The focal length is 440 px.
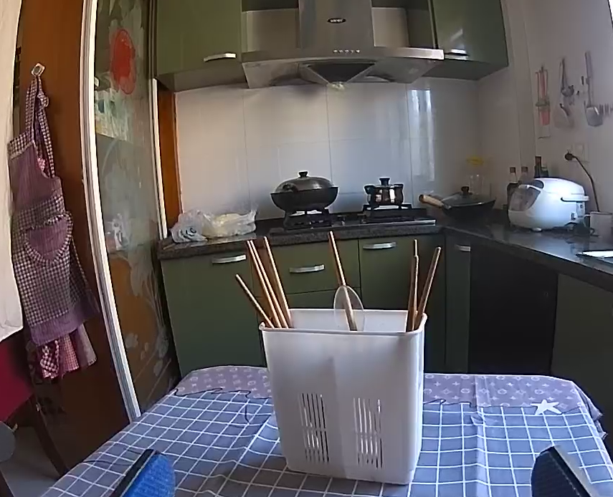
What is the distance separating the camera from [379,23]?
230.3 cm

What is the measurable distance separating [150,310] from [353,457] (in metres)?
1.531

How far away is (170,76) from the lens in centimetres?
199.5

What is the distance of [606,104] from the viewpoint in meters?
1.413

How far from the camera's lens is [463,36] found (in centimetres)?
196.8

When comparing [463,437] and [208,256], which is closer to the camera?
[463,437]

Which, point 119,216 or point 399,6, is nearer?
point 119,216

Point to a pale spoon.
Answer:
(350, 304)

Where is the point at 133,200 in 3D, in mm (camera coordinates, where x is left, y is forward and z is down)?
(695, 1693, -213)

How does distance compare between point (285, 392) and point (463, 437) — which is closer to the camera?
point (285, 392)

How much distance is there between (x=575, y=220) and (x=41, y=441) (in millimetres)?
2283

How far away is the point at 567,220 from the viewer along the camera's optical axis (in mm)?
1526

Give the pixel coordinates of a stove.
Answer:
[352,217]

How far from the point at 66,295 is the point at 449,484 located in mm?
1299

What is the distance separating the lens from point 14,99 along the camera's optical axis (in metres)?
1.251

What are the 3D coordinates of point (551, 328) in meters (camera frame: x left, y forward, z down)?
(-0.680, 1.079, 0.200)

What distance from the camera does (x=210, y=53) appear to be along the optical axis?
1.931 m

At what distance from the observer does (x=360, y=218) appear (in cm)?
212.4

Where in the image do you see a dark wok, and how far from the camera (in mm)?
(303, 193), 2034 mm

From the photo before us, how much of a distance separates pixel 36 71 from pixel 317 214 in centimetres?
143.4
